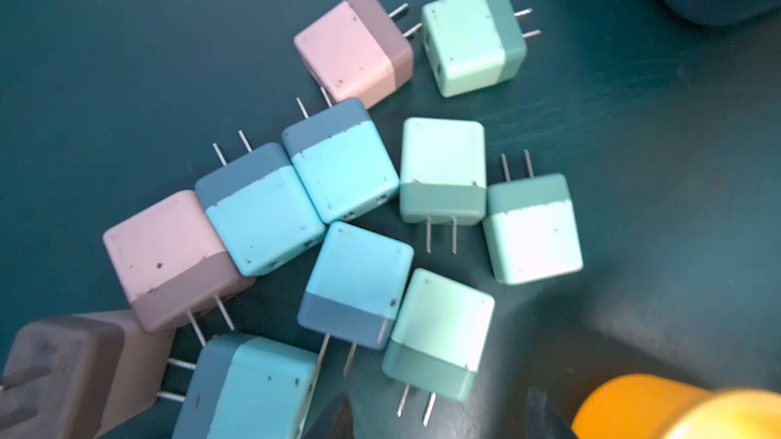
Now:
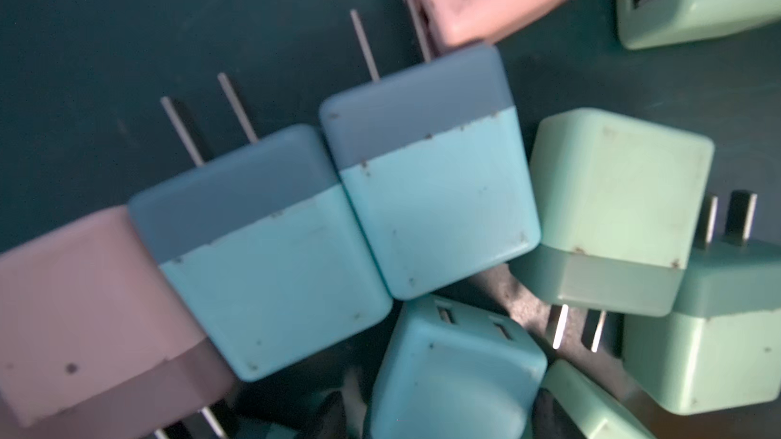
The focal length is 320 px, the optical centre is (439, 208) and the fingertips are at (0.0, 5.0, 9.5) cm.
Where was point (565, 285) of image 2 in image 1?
[413, 202]
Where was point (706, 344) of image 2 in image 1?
[511, 229]
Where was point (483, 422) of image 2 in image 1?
[372, 281]
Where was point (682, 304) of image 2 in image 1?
[491, 209]
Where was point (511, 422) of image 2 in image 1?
[390, 283]
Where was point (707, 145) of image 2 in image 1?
[476, 125]
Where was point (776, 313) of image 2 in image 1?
[550, 205]
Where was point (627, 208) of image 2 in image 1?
[439, 158]
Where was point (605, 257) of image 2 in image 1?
[432, 184]
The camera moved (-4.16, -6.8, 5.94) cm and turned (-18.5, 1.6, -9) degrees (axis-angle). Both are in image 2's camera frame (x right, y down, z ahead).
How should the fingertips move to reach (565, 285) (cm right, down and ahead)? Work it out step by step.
Same point in image 1: (413, 202)
Lens distortion: small
Without the rotation = (413, 202) rotated by (18.5, -1.6, 9) degrees = (412, 89)
Shift in y = 89 - 285 = -196 px
Pixels from centre = 89 - 208 = -119 px
Depth = (focal length * move down - pixels from centre * move ahead) / shift = (320 * (-6.8) - (-119) * 5.94) / (-196) = (-2176 - (-706.86)) / (-196) = -1469.14 / (-196) = 7.5 cm
Right of the camera = (x - centre x) * depth / focal length = (565 - 439) * 7.5 / 320 = 3.0 cm
Down from the camera = (y - centre y) * depth / focal length = (285 - 208) * 7.5 / 320 = 1.8 cm
Offset = (right, down, depth) - fingertips = (3.0, 1.8, 7.5) - (0.0, 5.0, 9.5) = (3.0, -3.2, -2.0) cm
Is that point where the fingertips would close? no
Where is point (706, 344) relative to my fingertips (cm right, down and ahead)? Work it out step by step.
Same point in image 1: (511, 229)
Lens distortion: small
Without the rotation = (511, 229) rotated by (18.5, -1.6, 9) degrees = (507, 135)
Shift in y = 135 - 344 = -209 px
Pixels from centre = 135 - 208 = -73 px
Depth = (focal length * move down - pixels from centre * move ahead) / shift = (320 * (-6.8) - (-73) * 5.94) / (-209) = (-2176 - (-433.62)) / (-209) = -1742.38 / (-209) = 8.3 cm
Right of the camera ~ 6.9 cm
Down from the camera ~ 3.3 cm
Offset = (right, down, depth) - fingertips = (6.9, 3.3, 8.3) - (0.0, 5.0, 9.5) = (6.9, -1.7, -1.2) cm
Is that point where the fingertips would close? no
